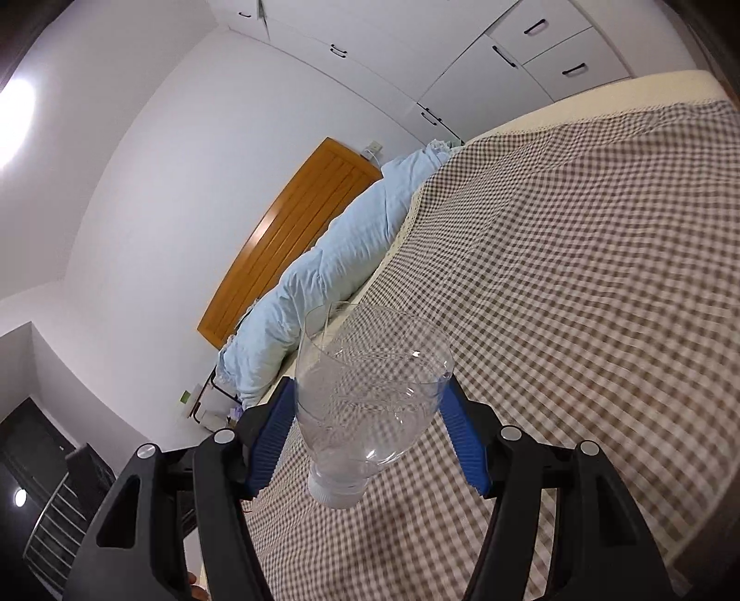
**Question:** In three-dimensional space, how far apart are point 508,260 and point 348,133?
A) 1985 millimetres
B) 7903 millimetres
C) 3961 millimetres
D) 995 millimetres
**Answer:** A

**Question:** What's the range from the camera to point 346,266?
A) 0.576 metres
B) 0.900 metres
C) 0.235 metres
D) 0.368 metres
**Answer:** B

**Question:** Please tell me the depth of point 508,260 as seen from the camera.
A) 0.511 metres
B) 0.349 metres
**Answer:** B

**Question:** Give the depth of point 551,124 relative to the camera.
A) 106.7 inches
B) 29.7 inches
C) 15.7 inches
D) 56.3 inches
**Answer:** C

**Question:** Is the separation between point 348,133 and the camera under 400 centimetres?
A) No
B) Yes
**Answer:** B

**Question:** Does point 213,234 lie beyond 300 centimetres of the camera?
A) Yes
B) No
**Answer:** B

